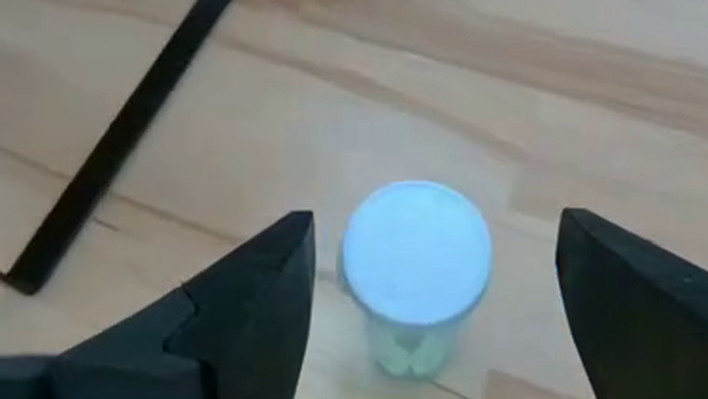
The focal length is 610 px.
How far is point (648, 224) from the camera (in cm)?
17.3
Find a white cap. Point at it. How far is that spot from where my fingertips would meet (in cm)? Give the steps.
Where the fingertips would meet: at (443, 237), depth ≈ 10.9 cm
White cap: at (418, 239), depth ≈ 11.5 cm
Ahead = object depth - fingertip depth = 11.5 - 10.9 = 0.6 cm
Right of the fingertips ≈ -0.4 cm
Down from the fingertips ≈ 0.2 cm
Total distance = √(ahead² + right² + down²) = √(0.6² + (-0.4)² + 0.2²) = 0.7 cm
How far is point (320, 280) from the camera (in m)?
0.166
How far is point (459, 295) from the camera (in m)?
0.110
